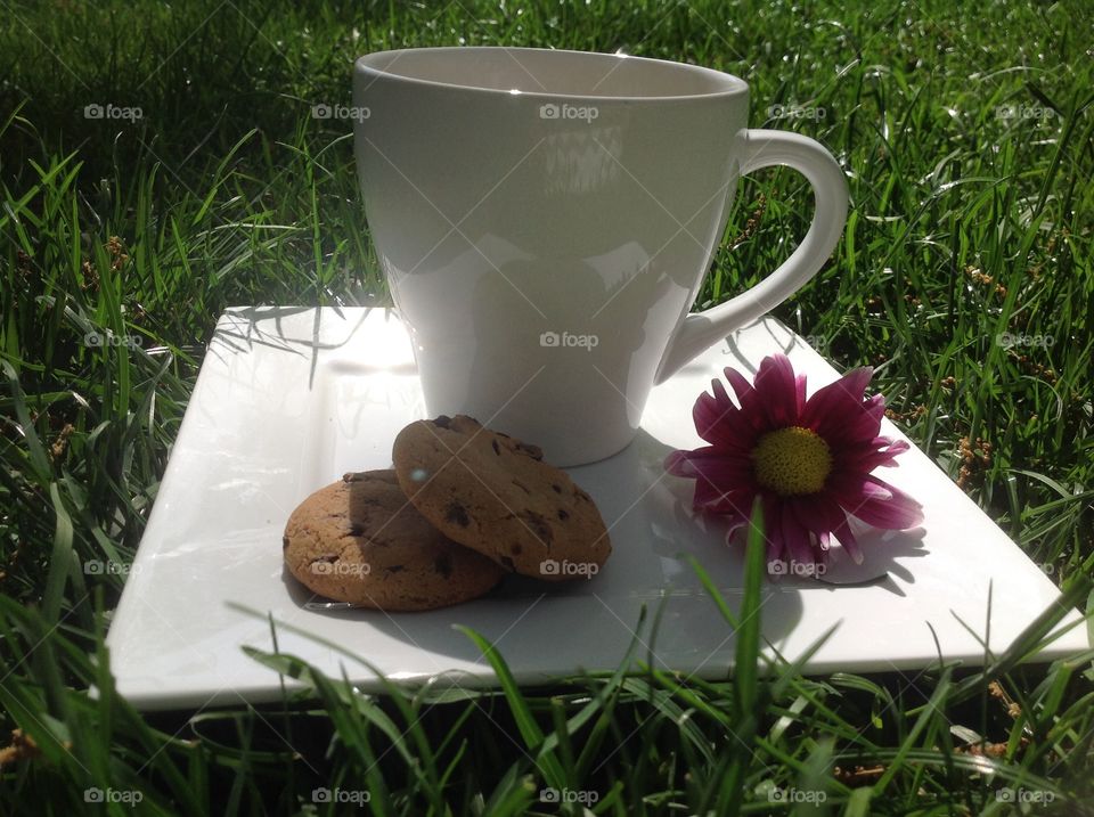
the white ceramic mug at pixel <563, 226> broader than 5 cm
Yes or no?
yes
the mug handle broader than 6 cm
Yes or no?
no
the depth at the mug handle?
I'd say 40.1 cm.
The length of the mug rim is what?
around 9.3 cm
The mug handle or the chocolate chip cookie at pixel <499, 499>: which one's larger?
The mug handle is bigger.
